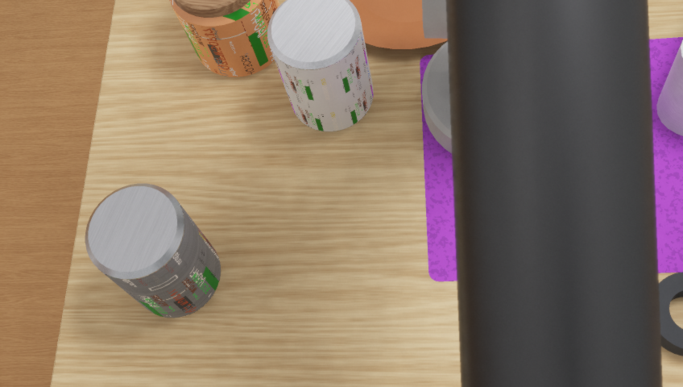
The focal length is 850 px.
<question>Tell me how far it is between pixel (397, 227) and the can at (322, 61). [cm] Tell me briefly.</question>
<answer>approx 15.2cm</answer>
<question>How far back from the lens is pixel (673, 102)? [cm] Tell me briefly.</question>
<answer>Roughly 67.6cm from the viewpoint.</answer>
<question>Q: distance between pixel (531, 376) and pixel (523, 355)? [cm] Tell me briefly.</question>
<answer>About 0.7cm, straight-line.</answer>
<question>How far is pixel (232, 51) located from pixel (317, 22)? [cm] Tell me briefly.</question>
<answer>Just about 10.7cm.</answer>
